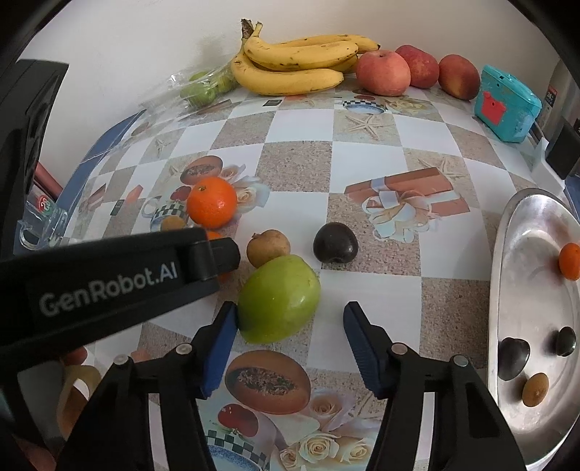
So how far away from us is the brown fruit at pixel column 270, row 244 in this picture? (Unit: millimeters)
129 mm
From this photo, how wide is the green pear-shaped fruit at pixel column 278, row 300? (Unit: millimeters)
36 mm
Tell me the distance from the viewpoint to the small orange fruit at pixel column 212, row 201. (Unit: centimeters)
14.6 cm
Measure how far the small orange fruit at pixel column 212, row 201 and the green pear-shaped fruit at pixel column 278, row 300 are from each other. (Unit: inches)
3.4 in
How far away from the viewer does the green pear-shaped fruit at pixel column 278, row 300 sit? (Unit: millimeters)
102 mm
